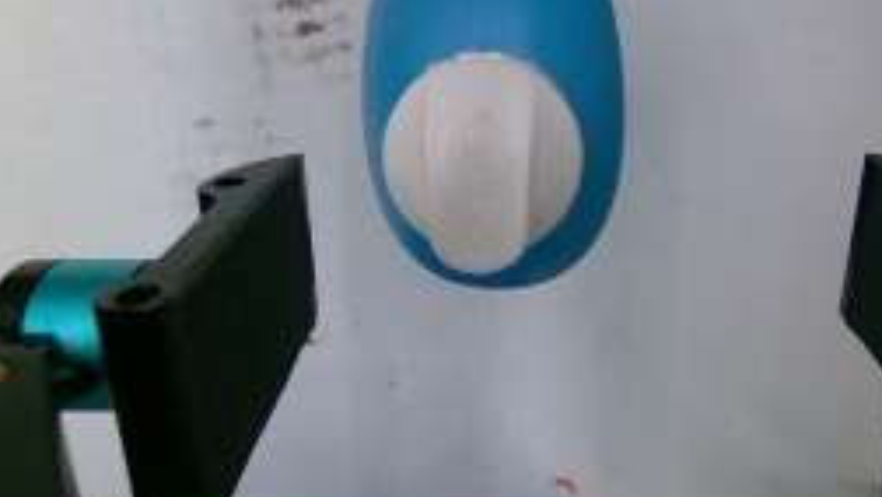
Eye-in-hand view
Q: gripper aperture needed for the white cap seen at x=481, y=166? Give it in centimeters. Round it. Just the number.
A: 3
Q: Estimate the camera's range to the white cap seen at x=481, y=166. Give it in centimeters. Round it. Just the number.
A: 11
